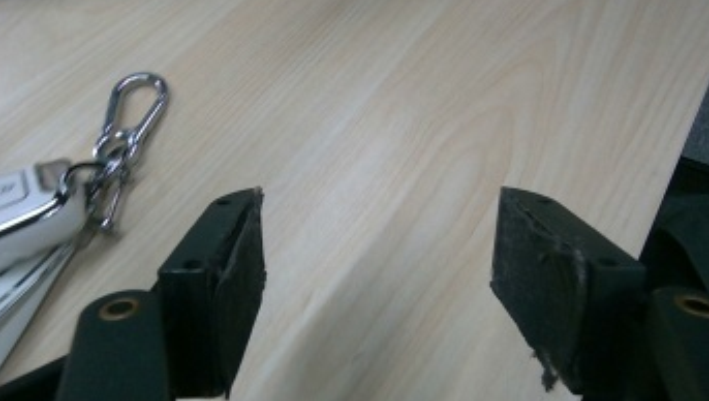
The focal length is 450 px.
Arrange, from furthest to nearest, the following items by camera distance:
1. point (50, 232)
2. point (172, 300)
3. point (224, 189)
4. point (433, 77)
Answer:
point (433, 77)
point (224, 189)
point (50, 232)
point (172, 300)

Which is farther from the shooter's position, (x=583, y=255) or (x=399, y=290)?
(x=399, y=290)

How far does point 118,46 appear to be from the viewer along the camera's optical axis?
0.19 metres

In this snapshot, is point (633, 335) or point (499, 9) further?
point (499, 9)

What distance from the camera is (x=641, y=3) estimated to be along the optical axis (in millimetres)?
210

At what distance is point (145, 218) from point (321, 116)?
7.5 cm

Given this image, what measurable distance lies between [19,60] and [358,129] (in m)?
0.15

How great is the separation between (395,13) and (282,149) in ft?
0.29

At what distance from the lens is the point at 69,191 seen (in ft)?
0.46

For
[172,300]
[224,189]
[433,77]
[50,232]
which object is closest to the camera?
[172,300]

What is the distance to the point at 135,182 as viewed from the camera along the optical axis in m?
0.16

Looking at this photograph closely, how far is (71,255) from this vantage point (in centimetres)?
14.7

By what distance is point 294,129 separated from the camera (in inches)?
6.86

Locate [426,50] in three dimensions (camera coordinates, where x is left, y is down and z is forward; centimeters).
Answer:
(-3.1, -6.5, 19.4)

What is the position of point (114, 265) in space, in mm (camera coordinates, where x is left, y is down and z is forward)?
(80, 22, 148)

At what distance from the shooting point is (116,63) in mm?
190

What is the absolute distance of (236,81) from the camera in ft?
0.61

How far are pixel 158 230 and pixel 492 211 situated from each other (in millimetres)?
117

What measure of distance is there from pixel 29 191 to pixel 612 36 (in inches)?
9.29

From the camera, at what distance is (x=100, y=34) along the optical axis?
198 mm

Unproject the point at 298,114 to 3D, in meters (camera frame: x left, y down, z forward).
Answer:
(0.022, -0.034, 0.177)

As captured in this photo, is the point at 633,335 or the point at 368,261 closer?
the point at 633,335

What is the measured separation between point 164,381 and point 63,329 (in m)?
0.11
